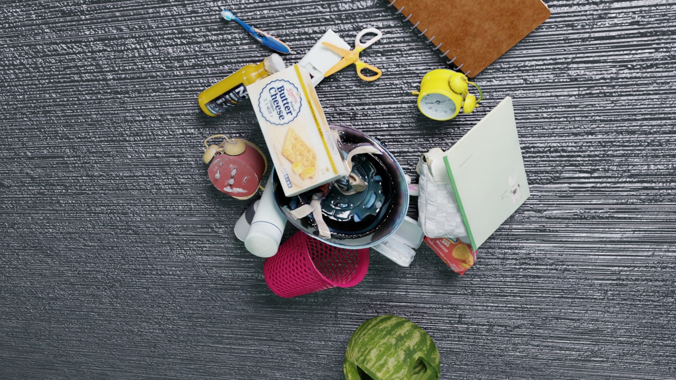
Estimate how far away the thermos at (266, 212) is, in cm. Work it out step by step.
Edge pixels: (271, 175), (247, 250)
Real size across the line of sight ≈ 16.1 cm
Size in pixels = √((271 - 247)² + (250 - 175)²) = 79 px
Focal length ≈ 480 px
Depth = focal length · real size / size in pixels = 480 · 16.1 / 79 = 97.8 cm
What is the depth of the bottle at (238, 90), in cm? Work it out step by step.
Edge pixels: (201, 109), (283, 61)
Real size across the line of sight ≈ 17.9 cm
Size in pixels = √((283 - 201)² + (109 - 61)²) = 95 px
Depth = focal length · real size / size in pixels = 480 · 17.9 / 95 = 90.4 cm
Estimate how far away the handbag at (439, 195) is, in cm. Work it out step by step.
Edge pixels: (439, 148), (466, 242)
Real size across the line of sight ≈ 19.5 cm
Size in pixels = √((466 - 439)² + (242 - 148)²) = 98 px
Depth = focal length · real size / size in pixels = 480 · 19.5 / 98 = 95.5 cm
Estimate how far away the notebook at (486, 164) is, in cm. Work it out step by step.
Edge pixels: (509, 97), (473, 249)
Real size across the line of sight ≈ 29.5 cm
Size in pixels = √((509 - 473)² + (249 - 97)²) = 156 px
Depth = focal length · real size / size in pixels = 480 · 29.5 / 156 = 90.8 cm
